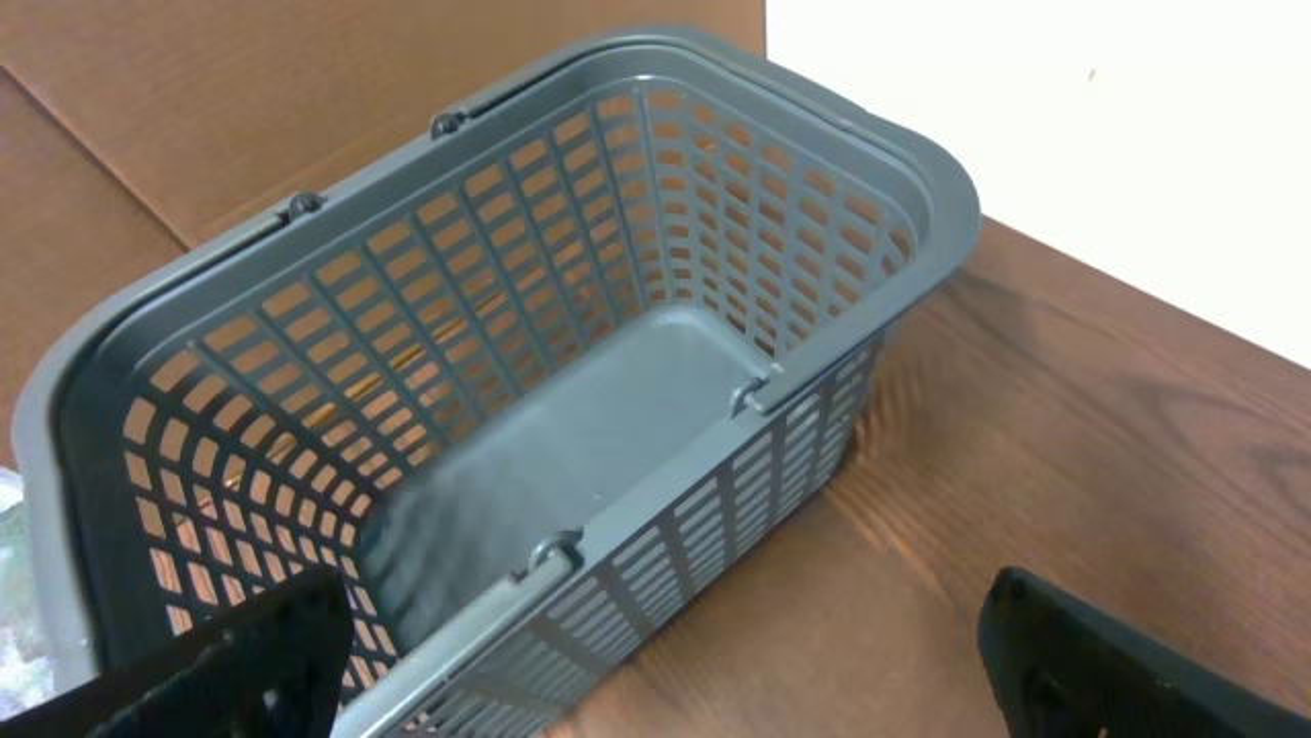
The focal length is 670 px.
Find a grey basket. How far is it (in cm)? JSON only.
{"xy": [488, 386], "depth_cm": 54.8}
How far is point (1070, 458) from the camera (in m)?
0.515
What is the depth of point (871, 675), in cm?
45.0
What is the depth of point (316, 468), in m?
0.477
